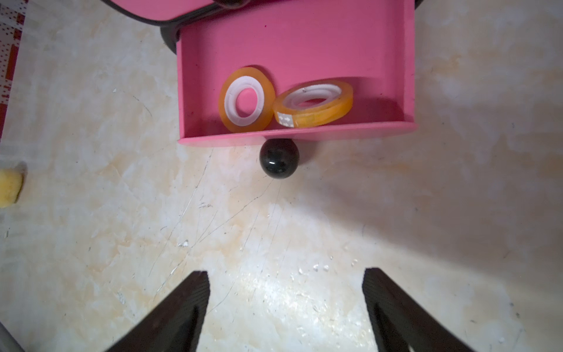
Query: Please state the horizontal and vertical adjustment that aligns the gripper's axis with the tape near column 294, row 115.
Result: 0.2 in right / 2.5 in up
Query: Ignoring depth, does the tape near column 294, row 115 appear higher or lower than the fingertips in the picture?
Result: higher
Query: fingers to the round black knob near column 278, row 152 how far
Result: 3.1 in
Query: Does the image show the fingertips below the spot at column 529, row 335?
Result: no
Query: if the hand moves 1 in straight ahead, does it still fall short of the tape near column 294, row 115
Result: yes
